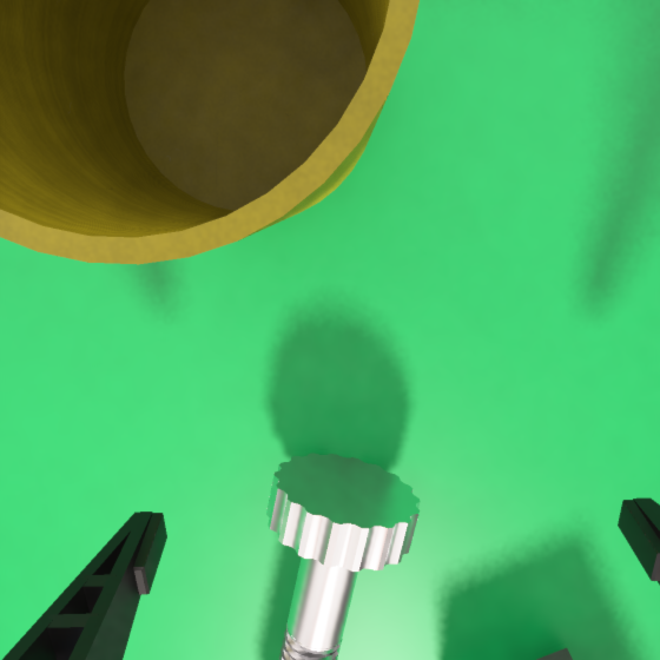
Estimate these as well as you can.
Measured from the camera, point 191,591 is 0.190 m away.
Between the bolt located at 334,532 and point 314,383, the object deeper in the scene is point 314,383.
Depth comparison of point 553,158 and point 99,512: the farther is point 99,512.
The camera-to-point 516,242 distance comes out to 0.165 m.
